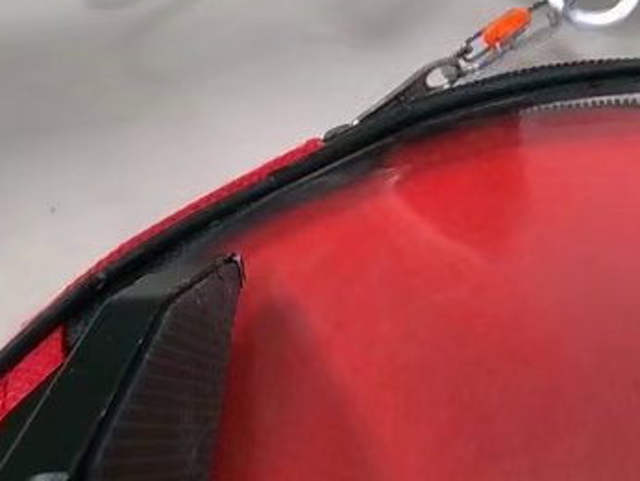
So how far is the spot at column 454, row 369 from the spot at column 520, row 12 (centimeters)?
About 8.9 cm.
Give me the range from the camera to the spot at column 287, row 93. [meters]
I'd estimate 0.168 m.
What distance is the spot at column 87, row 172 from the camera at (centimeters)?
The camera is 16.1 cm from the spot at column 87, row 172.
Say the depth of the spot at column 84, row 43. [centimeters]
Somewhere near 19.4 cm.
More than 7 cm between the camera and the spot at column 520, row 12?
Yep.
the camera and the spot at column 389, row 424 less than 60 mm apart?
Nope.
